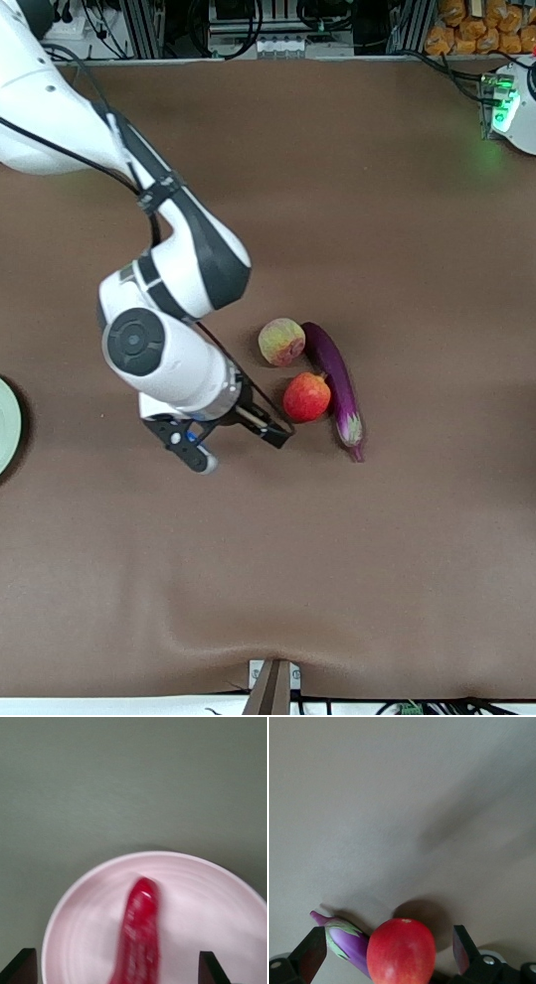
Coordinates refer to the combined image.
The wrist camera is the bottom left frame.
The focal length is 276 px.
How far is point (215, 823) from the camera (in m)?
0.225
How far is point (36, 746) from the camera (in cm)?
25.1
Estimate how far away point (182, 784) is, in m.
0.228
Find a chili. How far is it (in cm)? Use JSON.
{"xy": [135, 962], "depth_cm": 21.4}
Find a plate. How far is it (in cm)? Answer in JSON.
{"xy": [228, 923], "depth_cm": 21.5}
